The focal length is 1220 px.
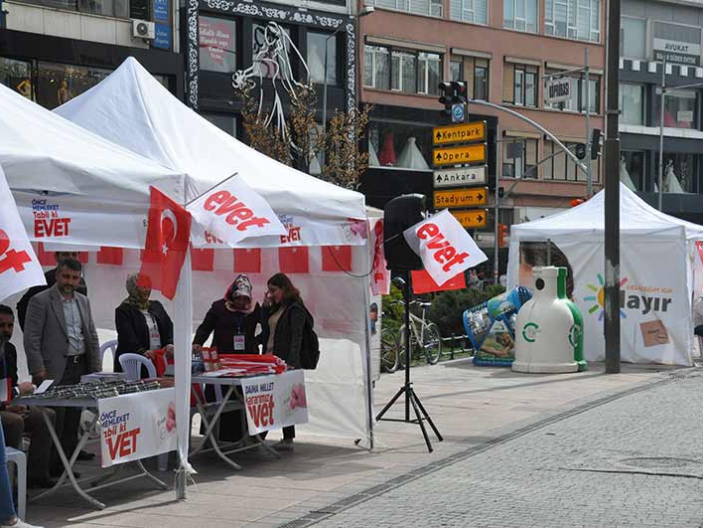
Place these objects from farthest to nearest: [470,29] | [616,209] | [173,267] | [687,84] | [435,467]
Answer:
1. [687,84]
2. [470,29]
3. [616,209]
4. [435,467]
5. [173,267]

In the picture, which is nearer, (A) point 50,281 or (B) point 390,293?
(A) point 50,281

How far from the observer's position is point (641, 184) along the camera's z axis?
201ft

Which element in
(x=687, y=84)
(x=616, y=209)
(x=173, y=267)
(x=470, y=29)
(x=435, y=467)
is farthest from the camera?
(x=687, y=84)

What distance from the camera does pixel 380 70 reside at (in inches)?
1908

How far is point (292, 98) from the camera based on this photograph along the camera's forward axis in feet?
143

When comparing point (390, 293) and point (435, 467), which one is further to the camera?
point (390, 293)

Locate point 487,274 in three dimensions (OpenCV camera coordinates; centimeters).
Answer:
(547, 44, 4909)

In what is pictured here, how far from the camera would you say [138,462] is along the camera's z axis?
9580 millimetres

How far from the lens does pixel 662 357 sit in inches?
867

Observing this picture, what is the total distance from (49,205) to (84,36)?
30.0m

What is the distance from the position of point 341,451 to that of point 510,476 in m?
2.20

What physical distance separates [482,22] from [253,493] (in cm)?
4551

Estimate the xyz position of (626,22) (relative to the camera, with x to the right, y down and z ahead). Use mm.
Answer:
(13685, -12027, 60579)

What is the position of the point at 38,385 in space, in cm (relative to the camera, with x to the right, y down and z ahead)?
(-254, 98, 989)

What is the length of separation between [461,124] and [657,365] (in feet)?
20.0

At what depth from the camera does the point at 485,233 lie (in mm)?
51063

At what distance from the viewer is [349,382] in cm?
1257

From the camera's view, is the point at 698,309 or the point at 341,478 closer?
the point at 341,478

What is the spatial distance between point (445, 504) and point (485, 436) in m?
4.03

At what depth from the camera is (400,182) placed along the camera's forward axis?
48.8 m

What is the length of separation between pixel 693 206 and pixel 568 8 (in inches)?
517

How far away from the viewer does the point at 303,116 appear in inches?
1606
